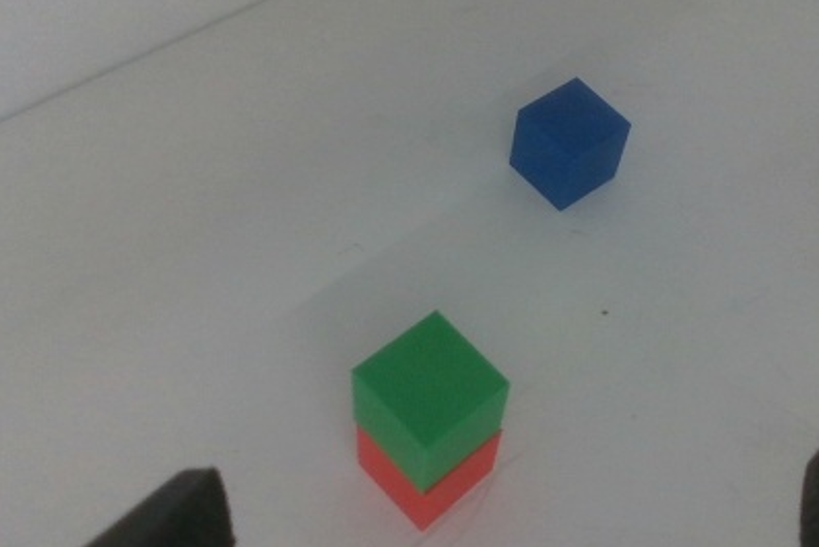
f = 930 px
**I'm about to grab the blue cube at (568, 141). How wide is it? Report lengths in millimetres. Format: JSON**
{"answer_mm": 71}

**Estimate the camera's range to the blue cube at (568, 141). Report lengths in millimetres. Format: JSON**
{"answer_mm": 571}

